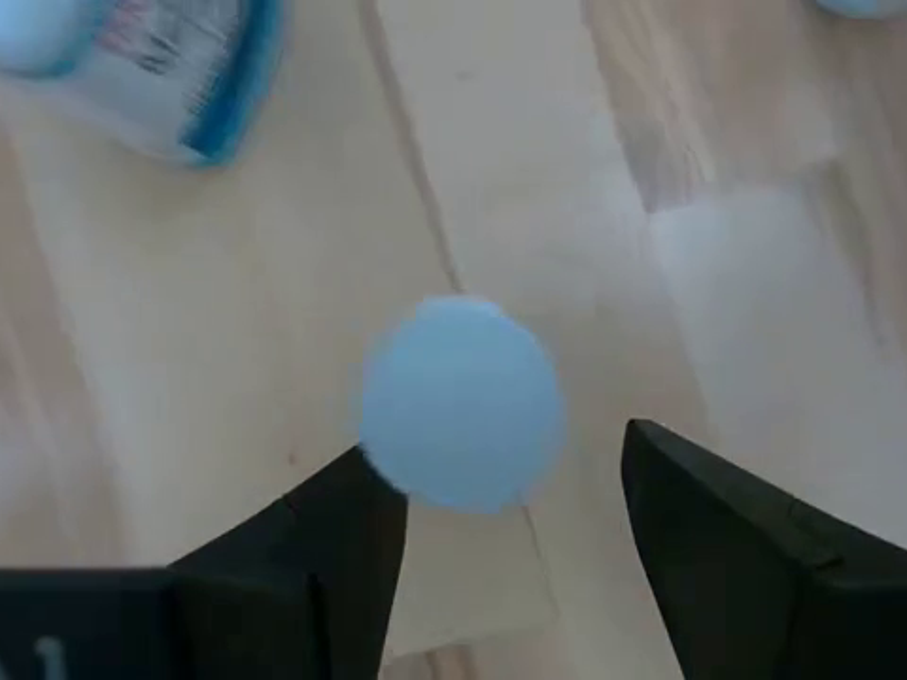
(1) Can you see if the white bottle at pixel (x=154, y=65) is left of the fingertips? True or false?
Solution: True.
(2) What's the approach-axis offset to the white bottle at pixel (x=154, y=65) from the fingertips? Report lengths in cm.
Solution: 2.0 centimetres.
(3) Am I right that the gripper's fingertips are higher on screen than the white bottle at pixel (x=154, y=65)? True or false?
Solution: False.
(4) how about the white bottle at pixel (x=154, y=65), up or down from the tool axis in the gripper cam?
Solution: Up.
